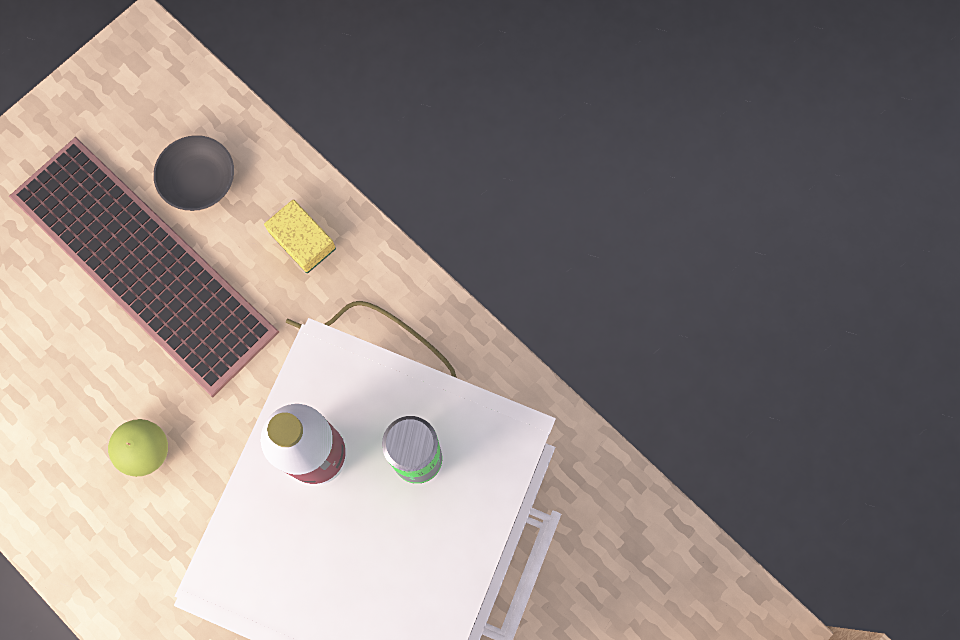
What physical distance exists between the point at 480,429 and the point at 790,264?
1.522 m

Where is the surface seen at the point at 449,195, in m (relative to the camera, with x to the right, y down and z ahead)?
(-0.073, -0.299, 2.453)

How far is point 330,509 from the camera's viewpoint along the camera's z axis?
108.1 cm

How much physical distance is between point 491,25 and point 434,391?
5.479 ft

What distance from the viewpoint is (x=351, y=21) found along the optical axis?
256.8cm

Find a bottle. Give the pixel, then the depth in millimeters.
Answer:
(303,444), 934 millimeters

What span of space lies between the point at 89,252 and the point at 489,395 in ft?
2.295

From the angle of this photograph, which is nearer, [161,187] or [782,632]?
[782,632]

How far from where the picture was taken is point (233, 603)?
41.61 inches

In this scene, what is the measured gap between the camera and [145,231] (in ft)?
4.849

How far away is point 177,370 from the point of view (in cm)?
144.5

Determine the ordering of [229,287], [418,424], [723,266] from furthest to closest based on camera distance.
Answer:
[723,266] → [229,287] → [418,424]

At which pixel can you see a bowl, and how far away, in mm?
(193, 173), 1514 mm

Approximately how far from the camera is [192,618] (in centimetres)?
136.2

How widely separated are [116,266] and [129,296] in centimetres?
5.1

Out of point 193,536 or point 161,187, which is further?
point 161,187

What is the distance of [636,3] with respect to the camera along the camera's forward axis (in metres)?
2.582

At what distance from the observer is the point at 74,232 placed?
4.847 feet

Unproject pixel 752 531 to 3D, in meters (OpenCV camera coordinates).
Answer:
(0.603, 0.468, 2.260)
